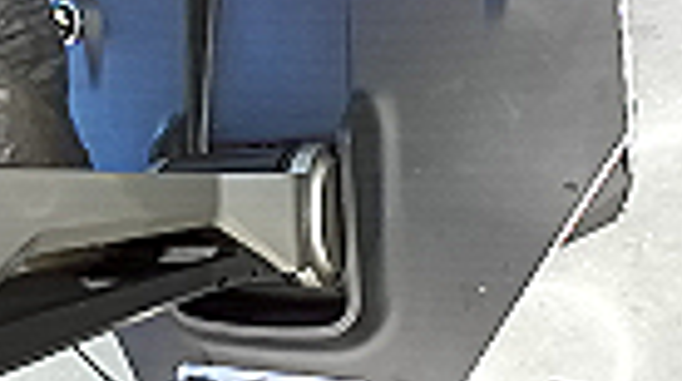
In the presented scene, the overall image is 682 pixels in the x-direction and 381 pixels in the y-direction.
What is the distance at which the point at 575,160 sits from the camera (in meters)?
0.448

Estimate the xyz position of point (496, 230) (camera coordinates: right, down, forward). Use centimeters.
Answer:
(16.3, 4.2, 46.6)

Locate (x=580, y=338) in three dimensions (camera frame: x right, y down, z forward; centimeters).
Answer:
(34.4, 21.3, 63.6)

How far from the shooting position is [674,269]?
60.3 cm

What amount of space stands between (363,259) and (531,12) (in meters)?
0.309

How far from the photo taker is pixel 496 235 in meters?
0.466

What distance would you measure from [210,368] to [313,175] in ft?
0.938

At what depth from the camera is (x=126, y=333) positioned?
1.743ft

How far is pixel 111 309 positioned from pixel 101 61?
0.508 metres

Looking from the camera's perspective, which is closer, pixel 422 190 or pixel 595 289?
pixel 422 190

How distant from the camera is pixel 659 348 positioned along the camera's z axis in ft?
2.015

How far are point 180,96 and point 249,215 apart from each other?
313mm

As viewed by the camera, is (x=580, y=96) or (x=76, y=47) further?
(x=76, y=47)

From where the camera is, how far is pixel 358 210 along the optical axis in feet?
1.615

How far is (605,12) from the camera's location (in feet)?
1.398

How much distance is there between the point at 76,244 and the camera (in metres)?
0.190

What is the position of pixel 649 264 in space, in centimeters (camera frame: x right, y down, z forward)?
(42.8, 10.3, 61.3)

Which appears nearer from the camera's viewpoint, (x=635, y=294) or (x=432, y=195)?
(x=432, y=195)

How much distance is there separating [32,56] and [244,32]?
31.5cm

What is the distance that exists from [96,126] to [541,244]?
519 mm

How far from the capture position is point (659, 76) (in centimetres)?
58.6
